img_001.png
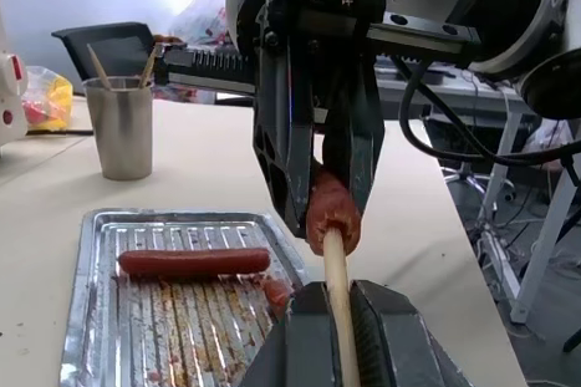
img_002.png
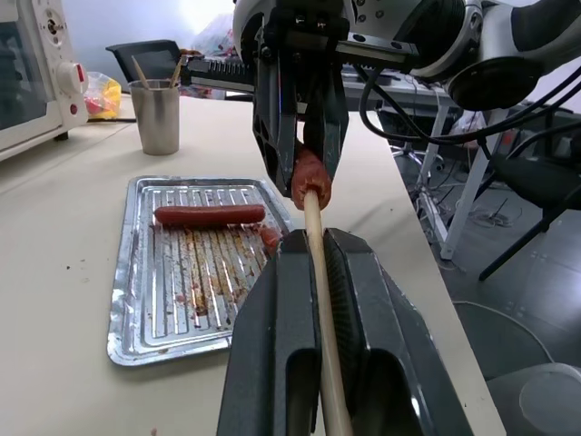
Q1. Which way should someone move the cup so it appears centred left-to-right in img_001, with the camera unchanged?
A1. right

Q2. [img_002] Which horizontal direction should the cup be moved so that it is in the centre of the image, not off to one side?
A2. right

